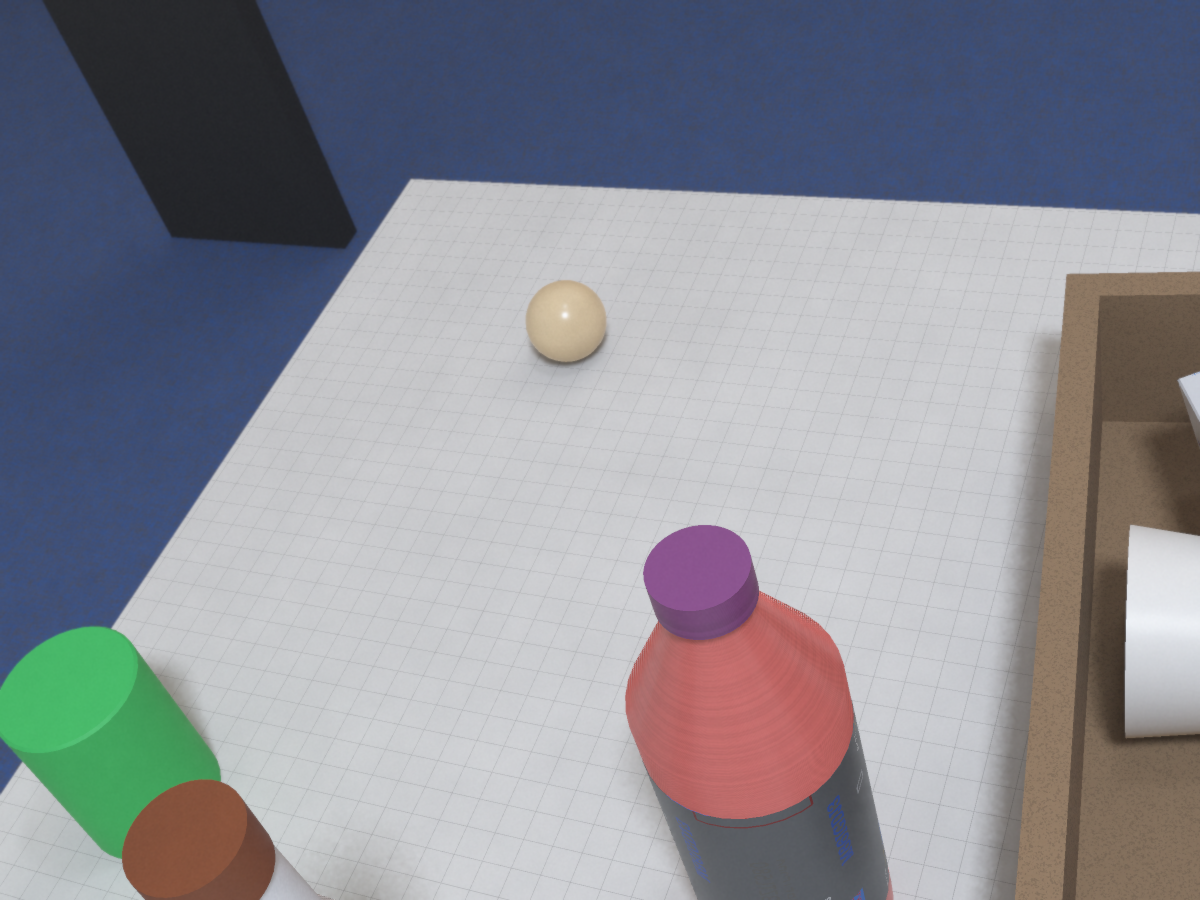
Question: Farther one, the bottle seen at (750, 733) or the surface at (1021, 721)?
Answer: the surface at (1021, 721)

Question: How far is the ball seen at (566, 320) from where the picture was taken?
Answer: approx. 76.5 cm

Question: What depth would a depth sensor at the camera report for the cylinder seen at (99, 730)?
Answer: approx. 59.4 cm

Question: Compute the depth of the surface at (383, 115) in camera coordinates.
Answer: approx. 231.4 cm

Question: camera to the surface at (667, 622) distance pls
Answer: approx. 43.7 cm

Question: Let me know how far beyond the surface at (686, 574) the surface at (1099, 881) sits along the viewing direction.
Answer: approx. 10.8 cm

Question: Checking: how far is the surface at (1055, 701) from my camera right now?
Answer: approx. 51.3 cm

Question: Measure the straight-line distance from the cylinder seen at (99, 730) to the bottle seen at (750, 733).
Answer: approx. 27.1 cm

